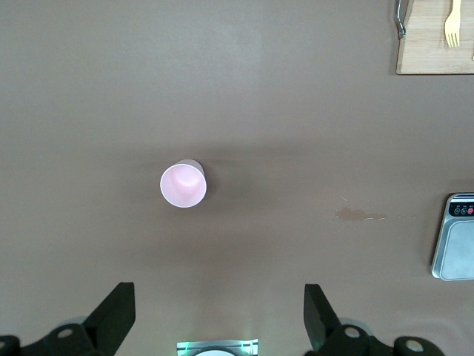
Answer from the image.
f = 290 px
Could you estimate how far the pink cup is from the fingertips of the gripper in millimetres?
~399 mm

